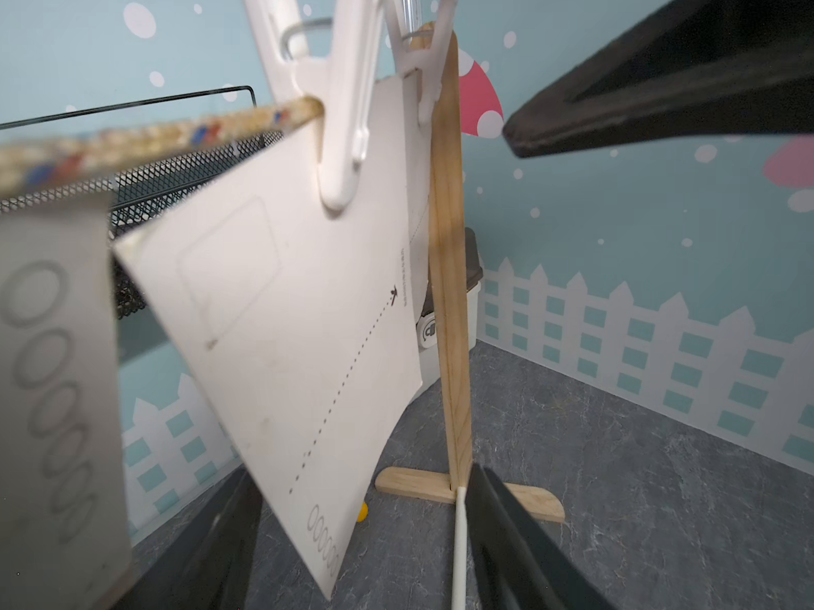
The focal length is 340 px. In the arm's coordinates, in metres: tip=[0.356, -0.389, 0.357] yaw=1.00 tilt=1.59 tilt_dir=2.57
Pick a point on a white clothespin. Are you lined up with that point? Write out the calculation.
White clothespin: at (336, 78)
Where the gripper would land if lowered vertically: below the image
Error right in the image ≈ 0.010 m
Error up in the image ≈ 0.021 m
Image right, in the arm's axes = (cos(yaw), sin(yaw)) = (cos(1.00), sin(1.00)) = (0.540, 0.841)
Image up, in the arm's axes = (-sin(yaw), cos(yaw)) = (-0.841, 0.540)
Move = error right × image right + error up × image up = 0.010 × (0.540, 0.841) + 0.021 × (-0.841, 0.540) = (-0.012, 0.020) m
Target = tip + move = (0.356, -0.389) + (-0.012, 0.020) = (0.344, -0.369) m
Distance to move = √((-0.012)² + 0.020²) = 0.023 m
Lined up (within 0.02 m)? 0.023 ≥ 0.02, so no
